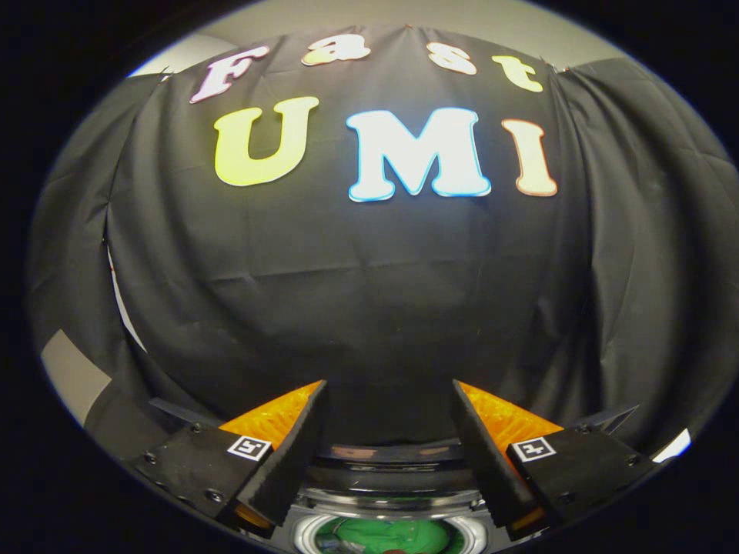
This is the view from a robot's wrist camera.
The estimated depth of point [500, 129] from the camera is 54.4 centimetres.
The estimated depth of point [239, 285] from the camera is 64.6 centimetres.
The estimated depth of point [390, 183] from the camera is 58.6 centimetres.
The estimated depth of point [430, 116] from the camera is 53.3 centimetres.
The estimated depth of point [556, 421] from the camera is 56.2 centimetres.
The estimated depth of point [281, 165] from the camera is 59.1 centimetres.
